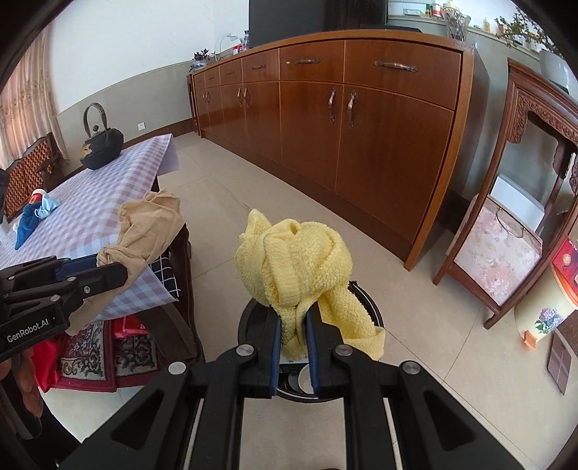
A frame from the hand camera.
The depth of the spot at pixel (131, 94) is 60.8in.
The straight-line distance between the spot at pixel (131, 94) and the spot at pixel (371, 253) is 112.6in.
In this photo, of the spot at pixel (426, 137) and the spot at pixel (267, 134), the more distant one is the spot at pixel (267, 134).
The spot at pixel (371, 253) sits 31.0in from the camera.
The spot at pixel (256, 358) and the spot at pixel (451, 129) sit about 24.8in from each other.
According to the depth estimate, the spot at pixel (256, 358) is 2.9in from the camera.
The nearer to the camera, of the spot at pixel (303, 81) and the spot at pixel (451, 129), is the spot at pixel (451, 129).
